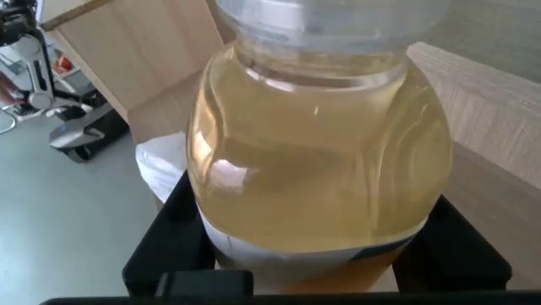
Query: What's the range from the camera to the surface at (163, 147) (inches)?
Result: roughly 19.5 inches
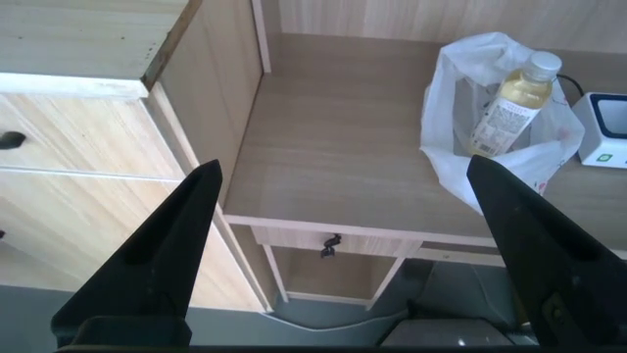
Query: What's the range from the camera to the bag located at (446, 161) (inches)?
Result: roughly 17.7 inches
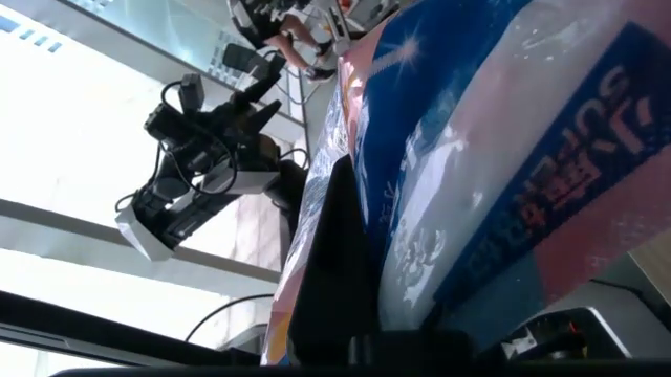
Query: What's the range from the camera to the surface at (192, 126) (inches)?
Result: roughly 21.7 inches
